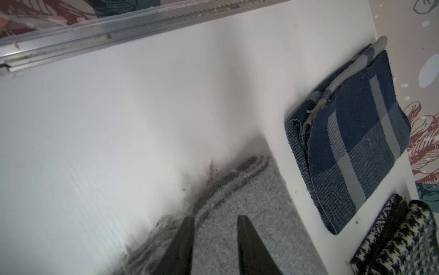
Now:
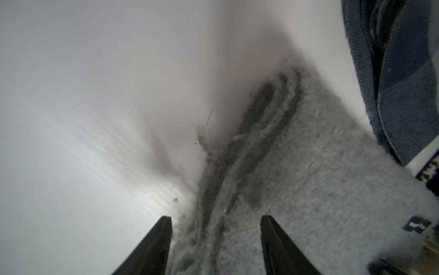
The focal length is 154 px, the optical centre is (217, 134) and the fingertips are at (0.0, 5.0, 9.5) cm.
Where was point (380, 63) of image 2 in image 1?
[307, 160]
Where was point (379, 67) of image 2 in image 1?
[307, 163]
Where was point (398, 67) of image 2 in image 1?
[317, 164]
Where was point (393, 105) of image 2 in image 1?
[322, 187]
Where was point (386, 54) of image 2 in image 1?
[308, 157]
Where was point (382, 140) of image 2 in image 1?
[320, 210]
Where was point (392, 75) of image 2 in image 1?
[315, 169]
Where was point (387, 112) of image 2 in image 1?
[319, 191]
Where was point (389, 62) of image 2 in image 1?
[312, 161]
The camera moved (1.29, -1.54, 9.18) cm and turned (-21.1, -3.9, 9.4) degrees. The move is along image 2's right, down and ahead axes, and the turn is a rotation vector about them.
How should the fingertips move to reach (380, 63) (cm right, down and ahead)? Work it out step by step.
Same point in image 1: (307, 160)
Lens distortion: small
Without the rotation = (307, 160) rotated by (21.1, 3.9, -9.4) degrees = (323, 85)
Disparity in x = 323 - 380 = -57 px
Pixels from centre = 323 - 217 = 106 px
Depth = (focal length * move right - pixels from centre * move ahead) / disparity = (154 * 1.29 - 106 * 9.18) / (-57) = (198.66 - 973.08) / (-57) = -774.42 / (-57) = 13.6 cm
Right of the camera ~ 14.5 cm
Down from the camera ~ -5.9 cm
From the fingertips = (right, down, depth) - fingertips = (14.5, -5.9, 13.6) - (0.0, 5.0, 9.5) = (14.5, -10.9, 4.1) cm
Is that point where the fingertips would close? no
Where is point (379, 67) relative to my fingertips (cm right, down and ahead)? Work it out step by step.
Same point in image 1: (307, 163)
Lens distortion: small
Without the rotation = (307, 163) rotated by (21.1, 3.9, -9.4) degrees = (322, 89)
Disparity in x = 322 - 379 = -57 px
Pixels from centre = 322 - 217 = 105 px
Depth = (focal length * move right - pixels from centre * move ahead) / disparity = (154 * 1.29 - 105 * 9.18) / (-57) = (198.66 - 963.9) / (-57) = -765.24 / (-57) = 13.4 cm
Right of the camera ~ 14.2 cm
Down from the camera ~ -5.4 cm
From the fingertips = (right, down, depth) - fingertips = (14.2, -5.4, 13.4) - (0.0, 5.0, 9.5) = (14.2, -10.4, 3.9) cm
Is that point where the fingertips would close? no
